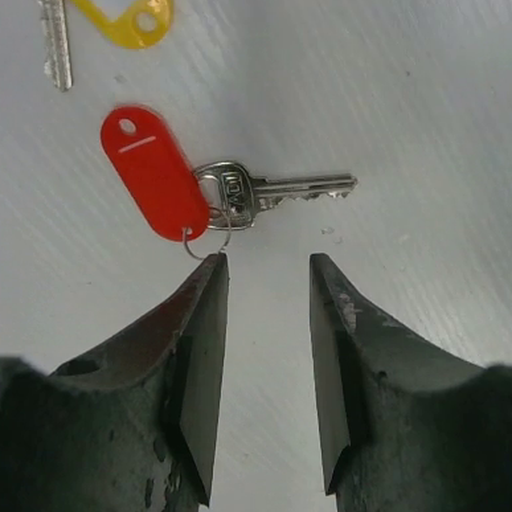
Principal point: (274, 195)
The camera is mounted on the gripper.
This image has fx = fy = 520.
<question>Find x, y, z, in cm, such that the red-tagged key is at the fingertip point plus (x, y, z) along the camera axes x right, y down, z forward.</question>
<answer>(-3.8, -3.4, 0.9)</answer>
